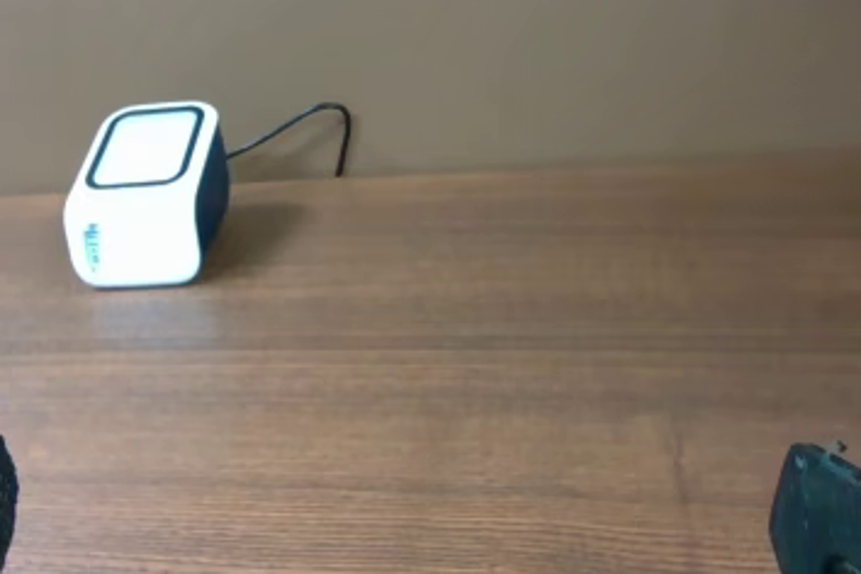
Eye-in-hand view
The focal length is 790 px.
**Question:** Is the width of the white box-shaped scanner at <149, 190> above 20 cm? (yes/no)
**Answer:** no

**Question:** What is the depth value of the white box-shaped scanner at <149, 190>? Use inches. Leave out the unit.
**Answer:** 19.7

